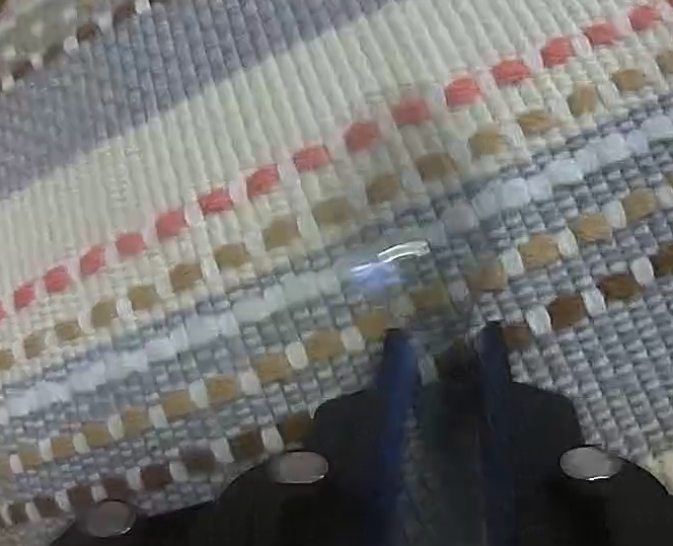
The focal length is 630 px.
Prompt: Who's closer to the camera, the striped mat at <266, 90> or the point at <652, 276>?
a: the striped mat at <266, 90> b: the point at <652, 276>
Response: b

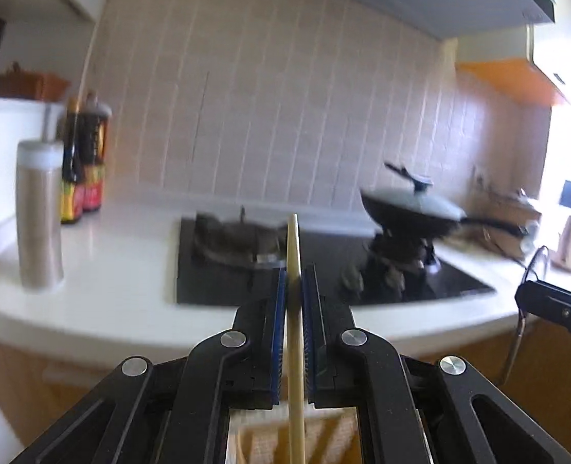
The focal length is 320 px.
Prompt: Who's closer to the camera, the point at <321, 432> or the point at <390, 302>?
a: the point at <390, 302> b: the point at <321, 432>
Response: b

